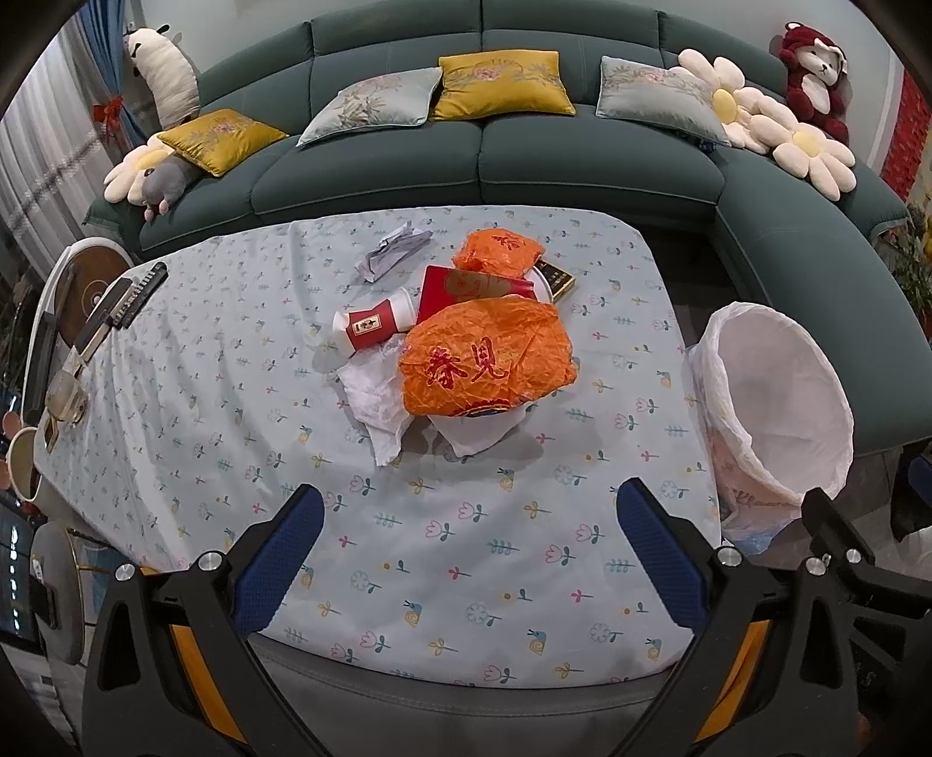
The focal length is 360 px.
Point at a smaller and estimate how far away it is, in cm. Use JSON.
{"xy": [500, 253], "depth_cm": 33.7}
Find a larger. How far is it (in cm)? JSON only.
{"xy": [487, 364], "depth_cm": 27.0}
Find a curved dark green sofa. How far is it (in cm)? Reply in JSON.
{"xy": [583, 169], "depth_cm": 76.1}
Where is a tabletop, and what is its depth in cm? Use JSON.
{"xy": [192, 372], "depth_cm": 38.0}
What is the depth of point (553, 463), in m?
0.290
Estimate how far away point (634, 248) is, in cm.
43.5
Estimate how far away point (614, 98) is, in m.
0.787
